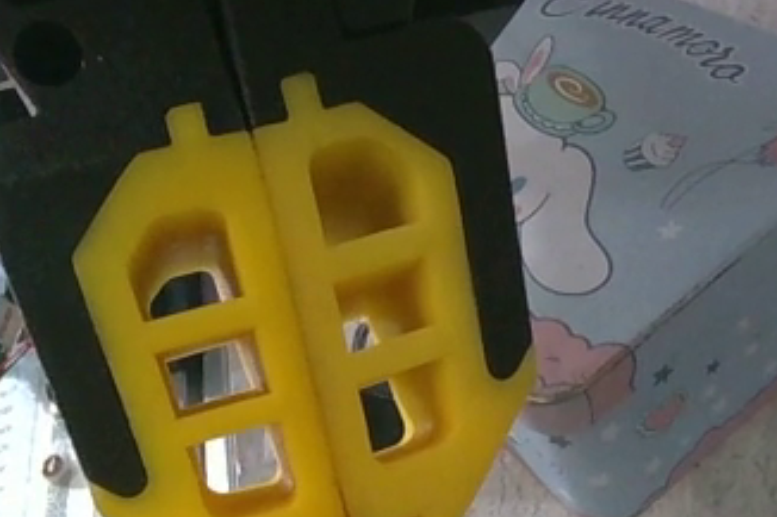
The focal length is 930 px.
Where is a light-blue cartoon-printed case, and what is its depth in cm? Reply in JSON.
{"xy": [701, 163], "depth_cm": 24.2}
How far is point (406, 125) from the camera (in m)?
0.09
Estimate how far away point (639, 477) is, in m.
0.26
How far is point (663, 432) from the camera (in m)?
0.25
